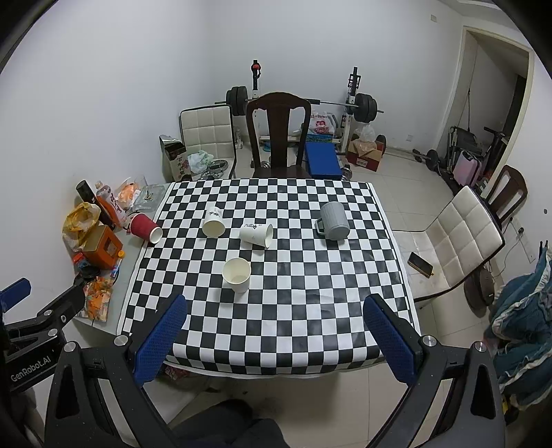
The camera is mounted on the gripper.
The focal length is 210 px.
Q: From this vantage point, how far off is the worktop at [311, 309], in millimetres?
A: approx. 519 mm
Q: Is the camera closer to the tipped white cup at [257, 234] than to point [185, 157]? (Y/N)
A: Y
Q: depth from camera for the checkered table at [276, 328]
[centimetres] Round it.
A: approx. 49 cm
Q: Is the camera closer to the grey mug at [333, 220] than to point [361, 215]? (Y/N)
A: Y
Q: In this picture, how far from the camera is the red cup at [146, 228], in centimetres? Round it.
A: approx. 59 cm
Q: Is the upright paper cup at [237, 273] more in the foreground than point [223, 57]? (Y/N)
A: Y
